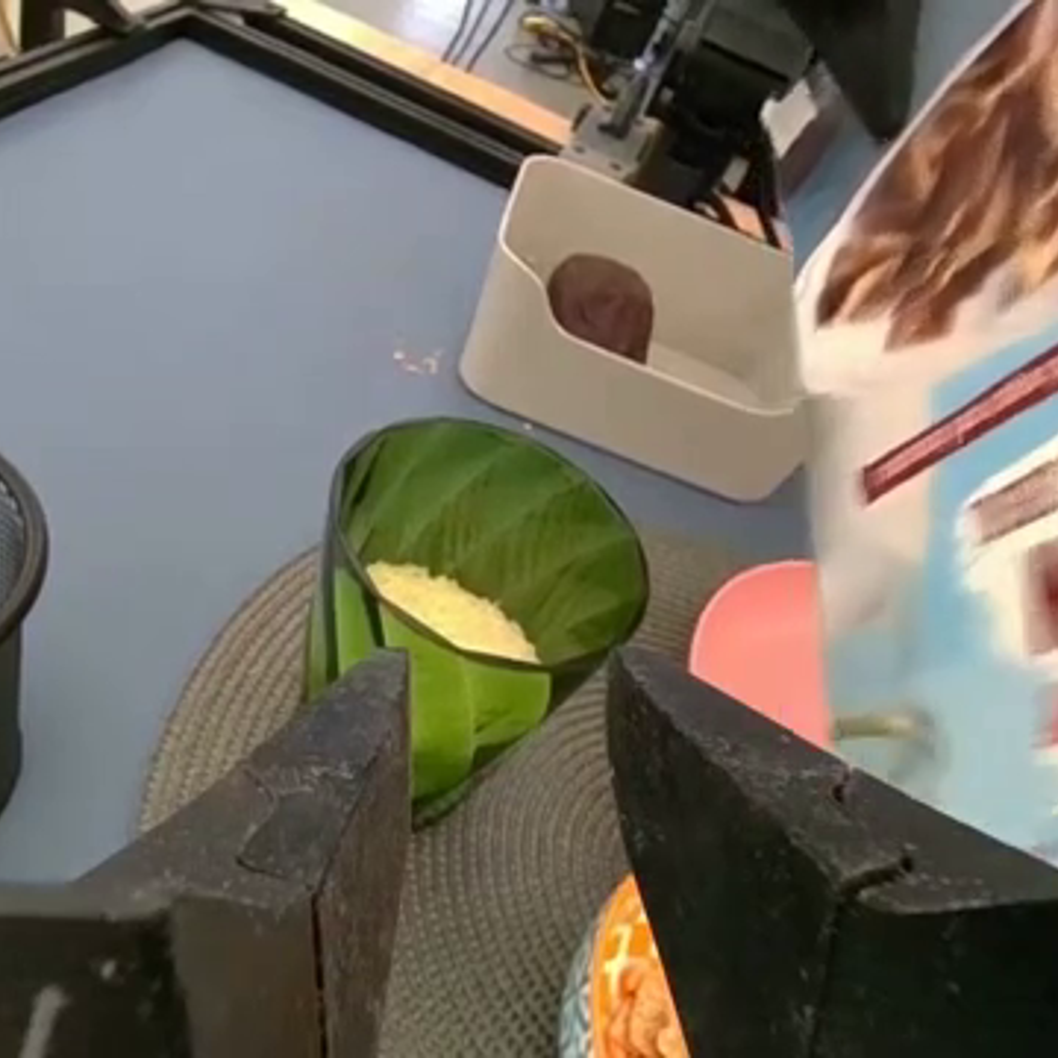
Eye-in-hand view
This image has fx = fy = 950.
If a waterline drawn on the image rose steadily from its bottom edge, which of the dark red fruit at x=598, y=304 or the green cup would it reach first? Answer: the green cup
To stretch a string straight from the camera to one object, which needs the shorter string, the dark red fruit at x=598, y=304 or the green cup? Answer: the green cup
